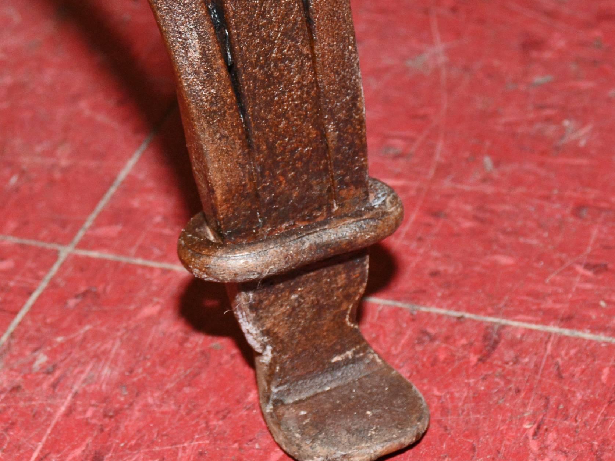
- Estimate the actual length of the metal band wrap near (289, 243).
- Roughly 6.1 cm
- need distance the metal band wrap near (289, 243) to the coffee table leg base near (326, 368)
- Roughly 6.4 cm
